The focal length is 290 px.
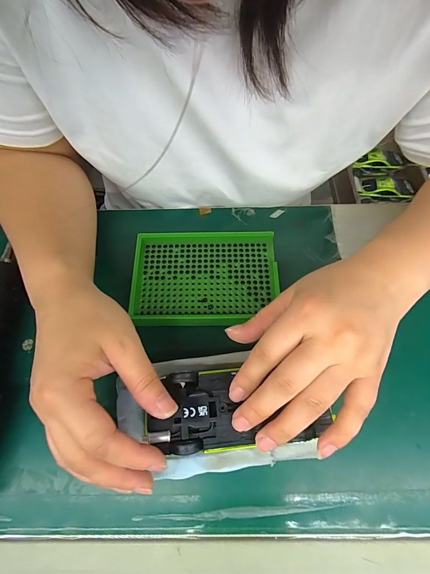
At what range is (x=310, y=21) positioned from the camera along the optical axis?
0.591ft

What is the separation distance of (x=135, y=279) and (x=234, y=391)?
14.2cm

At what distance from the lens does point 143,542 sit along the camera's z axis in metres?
0.215

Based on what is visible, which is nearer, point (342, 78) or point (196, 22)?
point (196, 22)

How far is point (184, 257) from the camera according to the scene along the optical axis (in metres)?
0.296

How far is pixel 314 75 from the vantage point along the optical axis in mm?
209

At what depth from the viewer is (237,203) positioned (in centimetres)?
31.9

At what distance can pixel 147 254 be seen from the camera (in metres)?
0.298

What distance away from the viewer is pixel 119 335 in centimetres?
18.7

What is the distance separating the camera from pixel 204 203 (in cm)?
32.7

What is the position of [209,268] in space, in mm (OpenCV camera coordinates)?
(-5, -18, 290)

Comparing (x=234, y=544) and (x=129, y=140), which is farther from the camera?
(x=129, y=140)

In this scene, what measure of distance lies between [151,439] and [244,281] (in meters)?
0.156

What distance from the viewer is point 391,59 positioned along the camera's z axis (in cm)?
20.1

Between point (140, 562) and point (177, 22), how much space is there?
356 millimetres

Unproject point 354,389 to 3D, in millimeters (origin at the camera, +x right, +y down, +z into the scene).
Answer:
(85, 62, 177)

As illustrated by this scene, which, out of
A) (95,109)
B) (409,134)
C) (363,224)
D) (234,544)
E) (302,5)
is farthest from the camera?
(363,224)

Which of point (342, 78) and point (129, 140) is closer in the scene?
point (342, 78)

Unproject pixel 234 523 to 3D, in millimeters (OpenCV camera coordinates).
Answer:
(15, 177, 218)

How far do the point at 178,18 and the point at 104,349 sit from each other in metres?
0.202

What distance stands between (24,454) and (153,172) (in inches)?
10.66

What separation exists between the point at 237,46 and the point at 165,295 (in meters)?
0.198

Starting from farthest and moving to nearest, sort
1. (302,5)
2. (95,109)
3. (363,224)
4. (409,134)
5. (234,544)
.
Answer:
(363,224)
(409,134)
(95,109)
(234,544)
(302,5)
